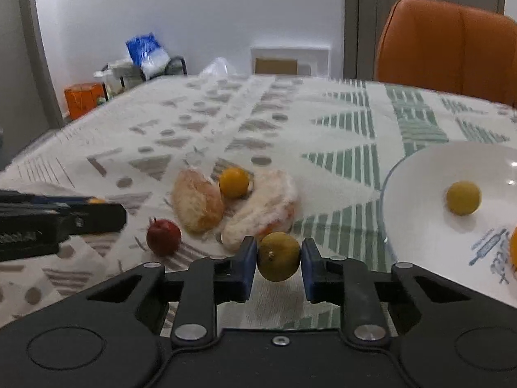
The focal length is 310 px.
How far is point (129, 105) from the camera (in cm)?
44.9
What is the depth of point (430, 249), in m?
0.18
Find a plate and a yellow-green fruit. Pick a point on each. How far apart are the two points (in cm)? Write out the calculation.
Plate: pixel (466, 251), depth: about 17.7 cm
Yellow-green fruit: pixel (277, 262), depth: about 12.7 cm
Gap in the image plane: about 13.0 cm
Depth gap = 17.7 - 12.7 = 5.0 cm
Distance = sqrt(gap in the image plane^2 + depth gap^2) = sqrt(13.0^2 + 5.0^2) = 13.9 cm
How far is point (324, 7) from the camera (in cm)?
145.5
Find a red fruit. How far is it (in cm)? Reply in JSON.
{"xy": [164, 234], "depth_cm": 19.1}
